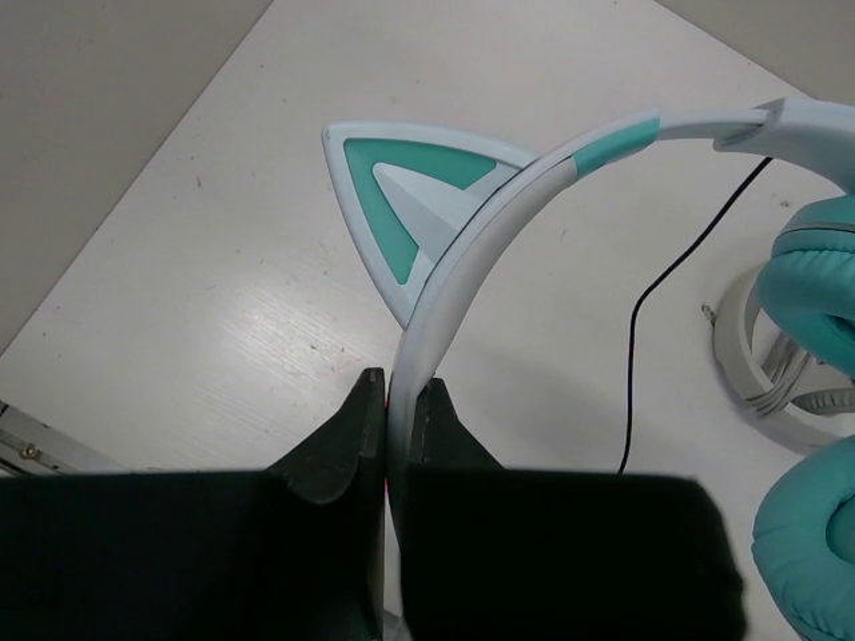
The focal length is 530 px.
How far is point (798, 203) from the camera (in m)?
0.573
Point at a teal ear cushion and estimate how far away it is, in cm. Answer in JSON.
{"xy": [808, 580], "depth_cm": 14.9}
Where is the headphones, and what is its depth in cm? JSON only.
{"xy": [434, 199], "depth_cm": 12.8}
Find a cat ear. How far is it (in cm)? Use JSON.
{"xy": [410, 183], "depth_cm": 12.7}
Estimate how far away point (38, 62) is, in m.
0.318
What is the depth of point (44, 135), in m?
0.350
